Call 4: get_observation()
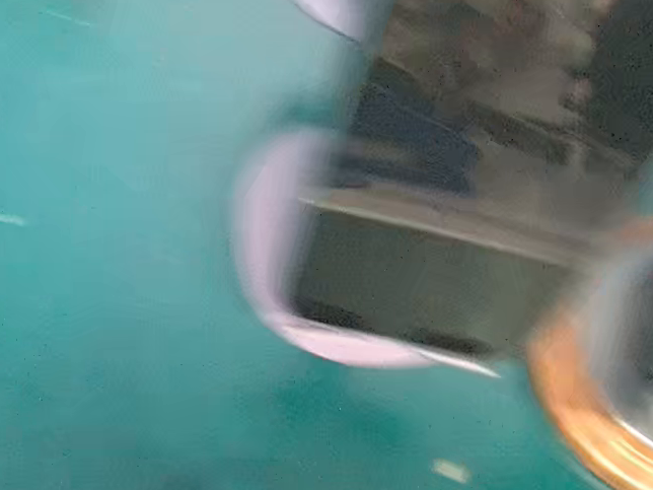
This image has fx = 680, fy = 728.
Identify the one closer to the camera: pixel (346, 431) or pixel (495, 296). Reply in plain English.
I'd say pixel (495, 296).
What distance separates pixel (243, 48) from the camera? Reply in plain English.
I'd estimate 26.6 cm.
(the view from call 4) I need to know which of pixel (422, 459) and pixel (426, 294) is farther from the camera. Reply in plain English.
I think pixel (422, 459).
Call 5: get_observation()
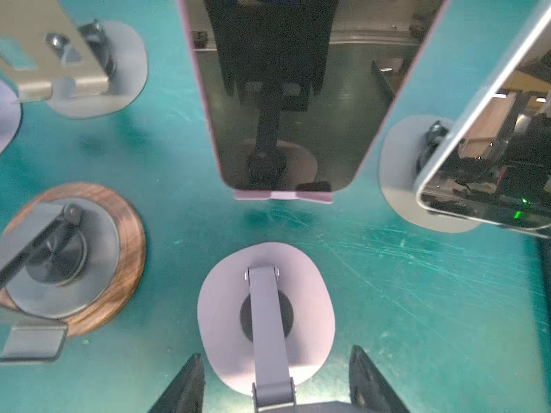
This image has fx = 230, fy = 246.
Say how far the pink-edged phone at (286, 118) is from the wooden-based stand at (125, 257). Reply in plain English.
I'd say 12.9 cm.
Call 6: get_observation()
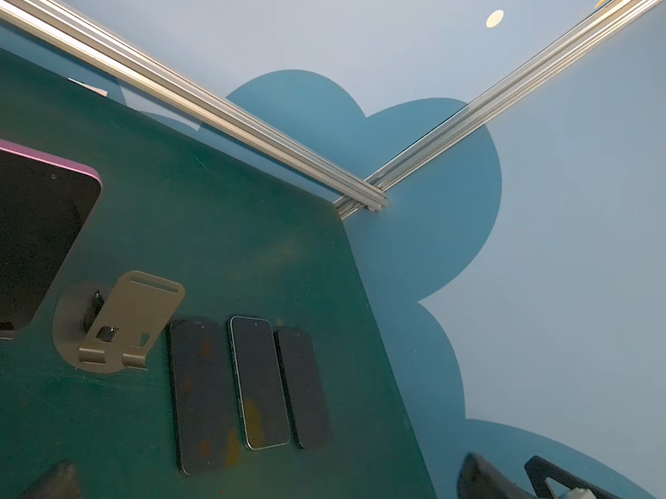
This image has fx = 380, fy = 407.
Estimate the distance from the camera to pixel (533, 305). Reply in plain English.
Estimated at 68.7 cm.
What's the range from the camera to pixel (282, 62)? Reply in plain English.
Looks like 52.8 cm.
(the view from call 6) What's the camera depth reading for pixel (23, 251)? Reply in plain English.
Around 19.4 cm.
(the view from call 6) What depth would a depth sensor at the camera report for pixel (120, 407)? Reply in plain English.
Depth: 30.5 cm.
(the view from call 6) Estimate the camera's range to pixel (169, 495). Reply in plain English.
It's roughly 30.9 cm from the lens.
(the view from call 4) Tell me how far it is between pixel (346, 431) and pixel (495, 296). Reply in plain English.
It comes to 6.3 cm.
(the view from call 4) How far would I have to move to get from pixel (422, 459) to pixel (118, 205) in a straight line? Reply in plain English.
Roughly 12.2 cm in a straight line.
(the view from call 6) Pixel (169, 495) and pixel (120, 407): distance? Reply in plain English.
Best guess: 8.5 cm.
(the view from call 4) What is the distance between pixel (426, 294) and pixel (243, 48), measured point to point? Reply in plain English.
About 13.3 cm apart.
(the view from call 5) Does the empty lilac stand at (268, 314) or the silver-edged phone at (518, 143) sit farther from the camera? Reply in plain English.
the empty lilac stand
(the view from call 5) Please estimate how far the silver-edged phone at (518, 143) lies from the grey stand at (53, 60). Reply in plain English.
Around 22.8 cm, point to point.
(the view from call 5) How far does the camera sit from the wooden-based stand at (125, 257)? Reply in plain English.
The depth is 14.2 cm.
